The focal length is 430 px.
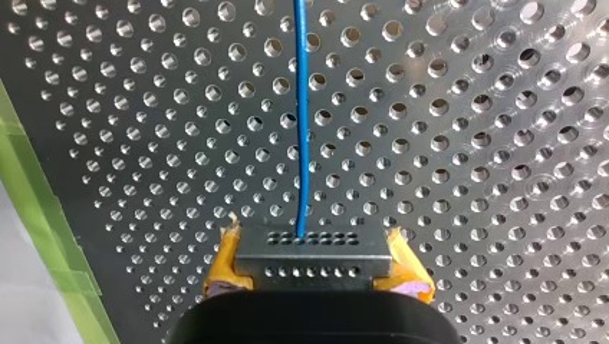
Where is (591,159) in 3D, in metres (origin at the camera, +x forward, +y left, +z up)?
(0.218, -0.143, 0.012)

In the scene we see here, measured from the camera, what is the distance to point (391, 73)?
21.7cm

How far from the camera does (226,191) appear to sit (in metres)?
0.276

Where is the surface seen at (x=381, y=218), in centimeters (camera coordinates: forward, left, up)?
(26.2, -4.5, -2.1)

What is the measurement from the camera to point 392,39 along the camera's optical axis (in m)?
0.208

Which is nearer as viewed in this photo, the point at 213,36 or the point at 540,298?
the point at 213,36

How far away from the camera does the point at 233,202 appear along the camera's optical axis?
28.0 cm

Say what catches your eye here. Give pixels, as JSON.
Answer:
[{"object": "blue cable", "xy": [302, 129]}]

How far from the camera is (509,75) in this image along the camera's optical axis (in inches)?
8.09

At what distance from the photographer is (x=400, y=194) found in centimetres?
25.0

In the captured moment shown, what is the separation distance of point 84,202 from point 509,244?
282mm

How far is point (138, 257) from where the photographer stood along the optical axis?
33.0 centimetres

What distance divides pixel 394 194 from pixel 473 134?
0.055 metres

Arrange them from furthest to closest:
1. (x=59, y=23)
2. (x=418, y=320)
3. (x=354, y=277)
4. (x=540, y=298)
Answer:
(x=540, y=298)
(x=59, y=23)
(x=354, y=277)
(x=418, y=320)

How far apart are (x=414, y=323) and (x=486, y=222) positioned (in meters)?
0.185

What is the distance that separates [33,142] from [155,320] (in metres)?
0.169

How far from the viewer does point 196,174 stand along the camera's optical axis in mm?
277

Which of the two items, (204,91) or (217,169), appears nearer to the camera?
(204,91)
